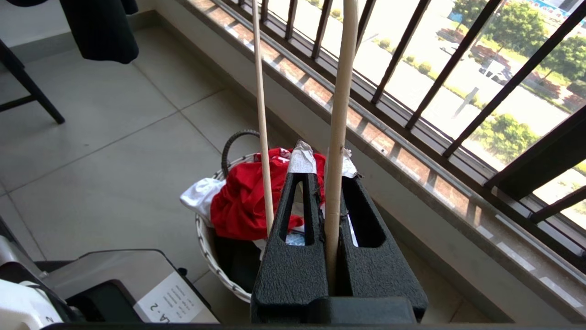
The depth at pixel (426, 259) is 37.2 inches.
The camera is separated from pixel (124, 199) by 37.1 inches.
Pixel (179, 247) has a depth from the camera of 34.6 inches.
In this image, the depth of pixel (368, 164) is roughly 35.7 inches.
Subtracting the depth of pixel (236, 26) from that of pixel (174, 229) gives -7.4 inches.
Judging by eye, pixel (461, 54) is 25.5 inches from the camera.
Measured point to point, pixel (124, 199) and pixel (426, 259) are 38.5 inches apart.
